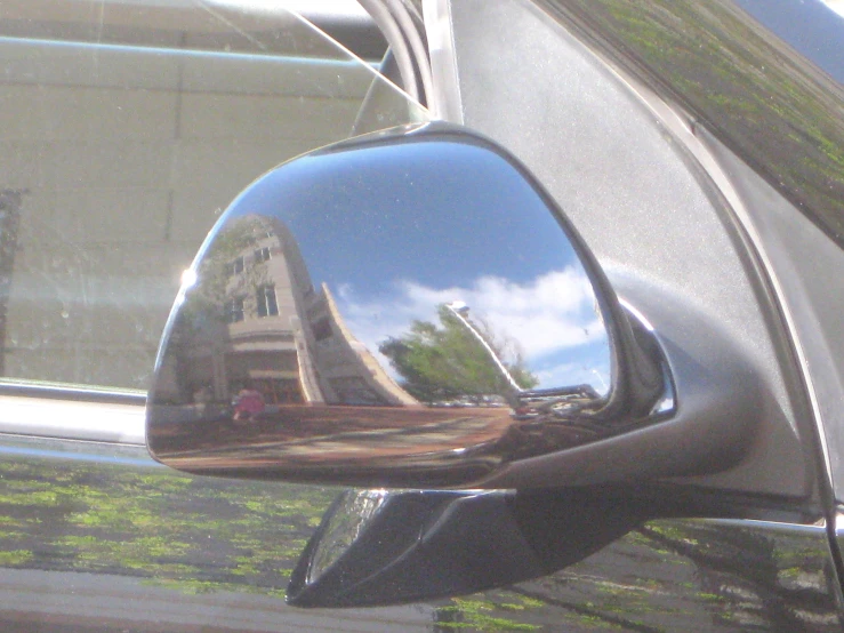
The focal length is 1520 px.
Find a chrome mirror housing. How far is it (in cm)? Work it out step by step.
Location: (399, 325)
Edges: (166, 338), (645, 325)
Apparent size = √((645 − 166)² + (338 − 325)²) = 479 px
Actual size ≈ 21.5 cm
Depth = focal length × actual size / apparent size = 1520 × 21.5 / 479 = 68.2 cm
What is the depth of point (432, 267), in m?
0.68
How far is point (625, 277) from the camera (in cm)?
84.5
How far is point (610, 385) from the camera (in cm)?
70.2
